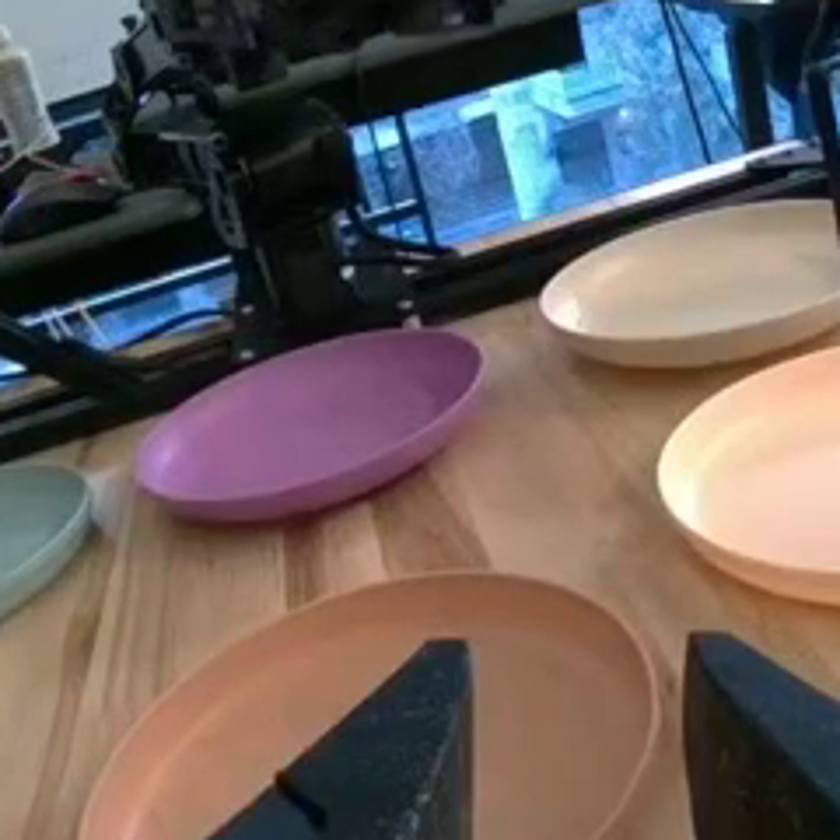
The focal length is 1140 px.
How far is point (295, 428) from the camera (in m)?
0.65
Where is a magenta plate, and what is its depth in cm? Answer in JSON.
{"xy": [323, 421], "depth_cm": 65.2}
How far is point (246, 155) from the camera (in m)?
0.68
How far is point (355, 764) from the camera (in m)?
0.07
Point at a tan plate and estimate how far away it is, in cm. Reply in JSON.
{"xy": [565, 673], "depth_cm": 38.9}
